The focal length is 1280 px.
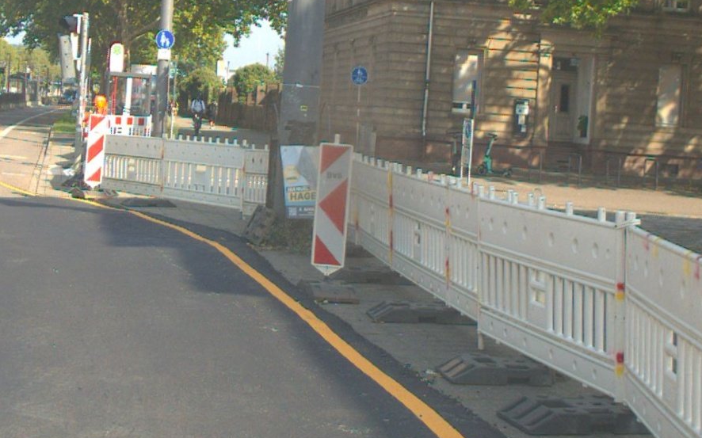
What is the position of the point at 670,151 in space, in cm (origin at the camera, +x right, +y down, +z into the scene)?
(1085, -225, 4532)

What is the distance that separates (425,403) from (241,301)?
3.36 meters

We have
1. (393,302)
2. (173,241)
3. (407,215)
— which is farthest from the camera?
(173,241)

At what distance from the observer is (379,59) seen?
148ft

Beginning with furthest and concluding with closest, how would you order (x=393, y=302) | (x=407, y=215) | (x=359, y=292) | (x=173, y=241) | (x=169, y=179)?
(x=169, y=179), (x=173, y=241), (x=407, y=215), (x=359, y=292), (x=393, y=302)

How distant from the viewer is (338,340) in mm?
8640

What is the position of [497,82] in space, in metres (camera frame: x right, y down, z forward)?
(5.02, -4.49, 44.64)

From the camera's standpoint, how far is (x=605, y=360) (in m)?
7.49

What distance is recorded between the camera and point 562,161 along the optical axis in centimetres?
4523

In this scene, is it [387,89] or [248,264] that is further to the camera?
[387,89]

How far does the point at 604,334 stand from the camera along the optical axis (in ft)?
24.4

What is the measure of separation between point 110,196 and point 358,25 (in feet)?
97.5

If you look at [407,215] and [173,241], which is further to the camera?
[173,241]

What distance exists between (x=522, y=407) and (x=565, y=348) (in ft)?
2.56

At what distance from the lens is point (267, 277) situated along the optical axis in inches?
450

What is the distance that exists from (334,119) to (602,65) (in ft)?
37.8

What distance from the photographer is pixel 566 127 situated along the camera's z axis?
46.9 meters

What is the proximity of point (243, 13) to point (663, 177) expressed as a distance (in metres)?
40.1

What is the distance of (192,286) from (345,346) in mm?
2554

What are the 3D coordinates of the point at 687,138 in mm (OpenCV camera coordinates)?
(11644, -2743, 46167)

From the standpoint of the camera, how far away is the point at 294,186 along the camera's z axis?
584 inches

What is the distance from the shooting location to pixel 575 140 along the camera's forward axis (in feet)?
152

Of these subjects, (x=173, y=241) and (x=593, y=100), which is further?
(x=593, y=100)
